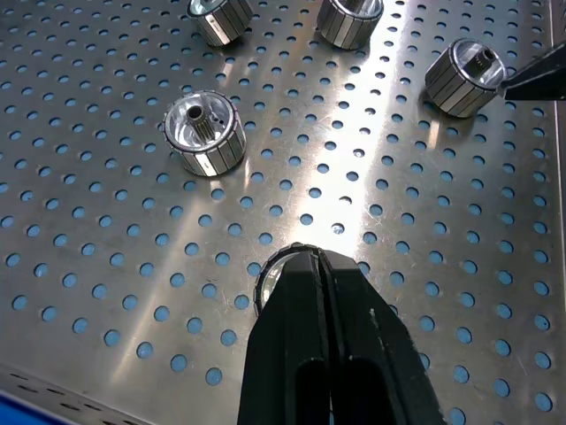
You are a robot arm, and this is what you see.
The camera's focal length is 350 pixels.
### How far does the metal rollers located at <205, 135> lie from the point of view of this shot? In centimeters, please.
around 16.8 cm

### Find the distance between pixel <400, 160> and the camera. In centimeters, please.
around 18.6 cm

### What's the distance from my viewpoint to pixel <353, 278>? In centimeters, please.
around 7.9 cm

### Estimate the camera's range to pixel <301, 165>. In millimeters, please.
around 186 mm

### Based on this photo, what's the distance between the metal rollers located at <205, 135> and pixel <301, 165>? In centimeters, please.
around 5.1 cm

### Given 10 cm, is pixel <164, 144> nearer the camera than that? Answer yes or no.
no

